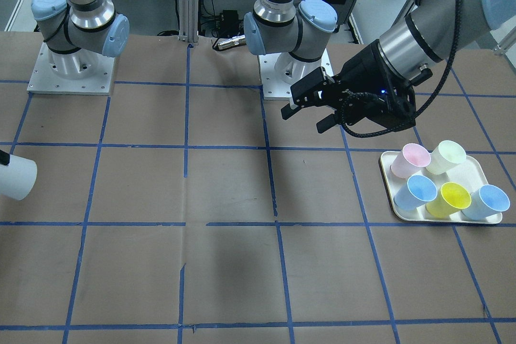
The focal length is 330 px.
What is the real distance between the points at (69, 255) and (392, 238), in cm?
81.0
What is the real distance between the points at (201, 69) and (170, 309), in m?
0.759
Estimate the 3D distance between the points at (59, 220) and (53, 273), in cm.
13.1
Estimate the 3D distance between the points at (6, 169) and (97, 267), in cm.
33.6
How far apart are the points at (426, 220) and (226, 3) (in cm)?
205.8
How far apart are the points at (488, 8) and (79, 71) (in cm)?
101.1
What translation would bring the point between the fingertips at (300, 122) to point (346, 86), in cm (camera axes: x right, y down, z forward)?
4.2, -3.8, -9.7
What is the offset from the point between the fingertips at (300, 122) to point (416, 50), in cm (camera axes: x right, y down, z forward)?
10.0, -6.3, -17.2
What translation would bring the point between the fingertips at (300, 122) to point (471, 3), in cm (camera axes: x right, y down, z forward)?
13.1, -9.7, -22.1
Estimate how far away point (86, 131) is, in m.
0.983
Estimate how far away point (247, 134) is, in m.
1.000
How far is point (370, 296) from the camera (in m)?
0.781
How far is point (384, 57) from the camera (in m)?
0.449
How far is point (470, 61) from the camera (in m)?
1.221
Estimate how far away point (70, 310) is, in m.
0.738
